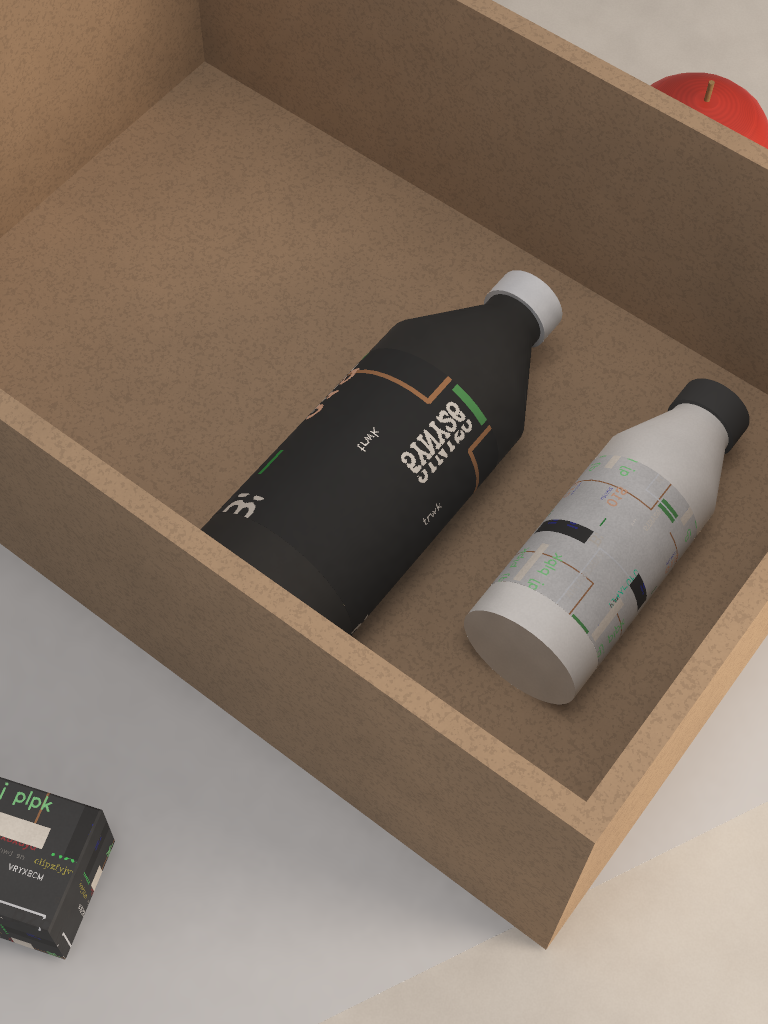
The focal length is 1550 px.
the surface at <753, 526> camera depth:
24.7 inches
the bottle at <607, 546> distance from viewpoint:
22.2 inches
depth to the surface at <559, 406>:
25.7 inches
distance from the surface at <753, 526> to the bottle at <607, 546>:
3.7 inches
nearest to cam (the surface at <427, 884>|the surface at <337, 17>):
the surface at <427, 884>
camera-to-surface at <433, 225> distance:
27.6 inches
